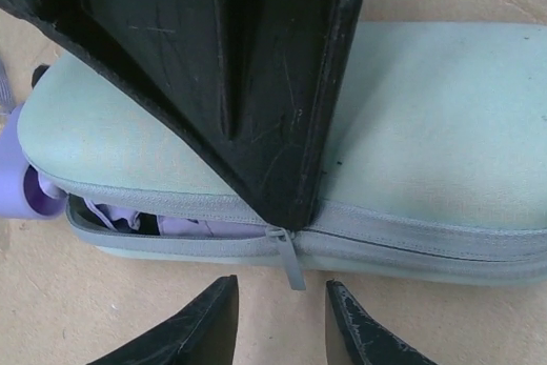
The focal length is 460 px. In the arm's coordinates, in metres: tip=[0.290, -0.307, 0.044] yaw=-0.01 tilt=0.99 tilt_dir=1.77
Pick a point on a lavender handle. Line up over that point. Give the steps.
Lavender handle: pixel (8, 175)
Where the gripper would land: (291, 287)
Offset right in the picture ~ -0.103 m
Offset up in the picture ~ 0.039 m
Picture right, in the arm's axes = (cos(yaw), sin(yaw)) = (cos(-0.01), sin(-0.01)) = (1.000, -0.010)
Picture up, in the arm's axes = (-sin(yaw), cos(yaw)) = (0.010, 1.000)
Move = offset right * picture right + offset up * picture up = -0.103 * (1.000, -0.010) + 0.039 * (0.010, 1.000) = (-0.103, 0.040) m
Goal = tip + move = (0.290, -0.307) + (-0.103, 0.040) = (0.187, -0.267) m
Length of the move = sqrt((-0.103)**2 + 0.040**2) = 0.110 m
Lined up to begin with (within 0.02 m)? 0.110 >= 0.02, so no
